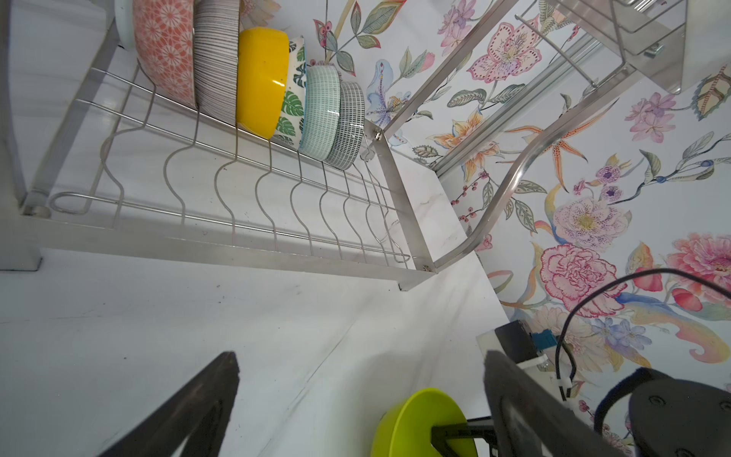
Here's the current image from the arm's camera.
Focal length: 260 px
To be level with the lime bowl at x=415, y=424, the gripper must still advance 8 centimetres.
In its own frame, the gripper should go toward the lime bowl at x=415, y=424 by 5 centimetres to the right and 20 centimetres down.
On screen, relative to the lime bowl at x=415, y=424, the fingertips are higher.
